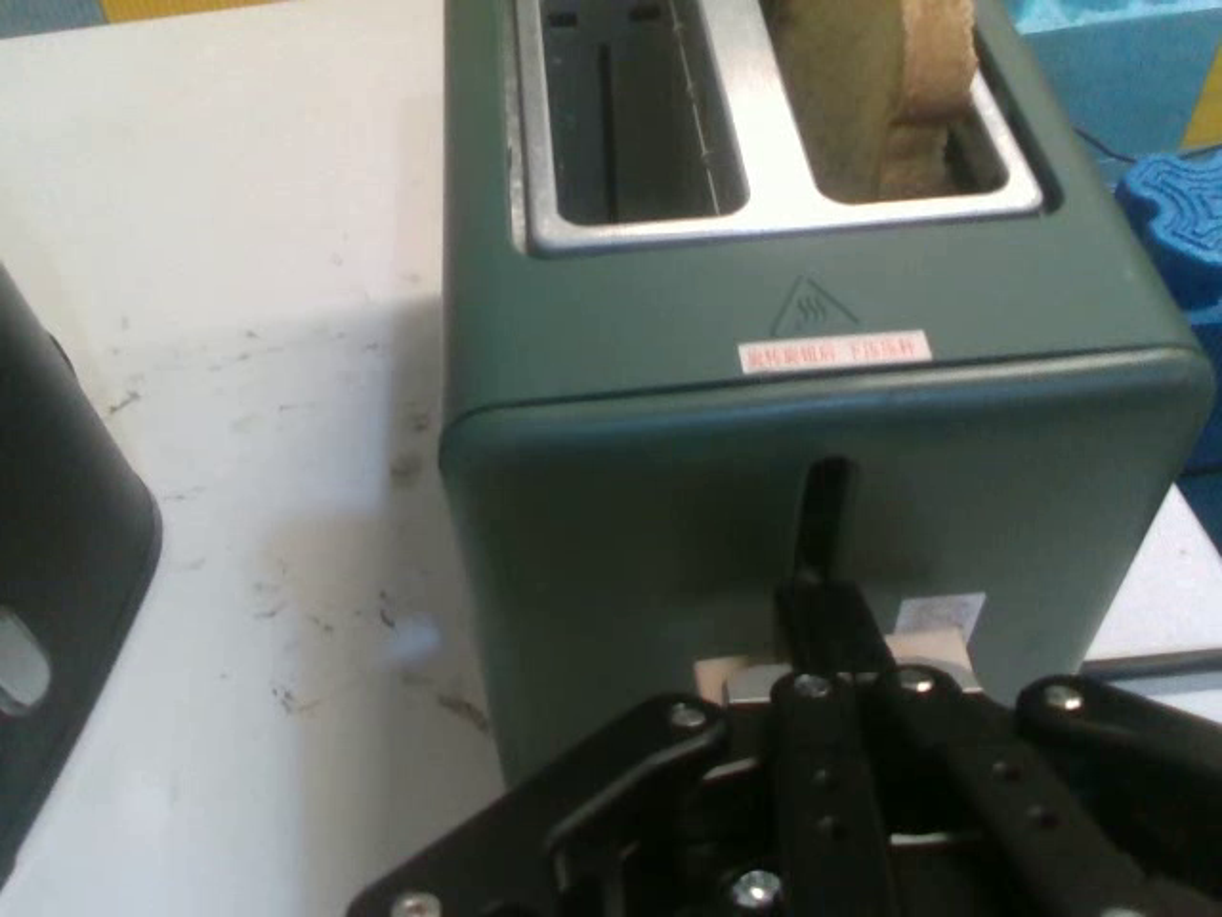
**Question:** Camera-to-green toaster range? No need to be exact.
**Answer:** 0.19 metres

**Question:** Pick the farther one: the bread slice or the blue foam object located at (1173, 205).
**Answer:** the blue foam object

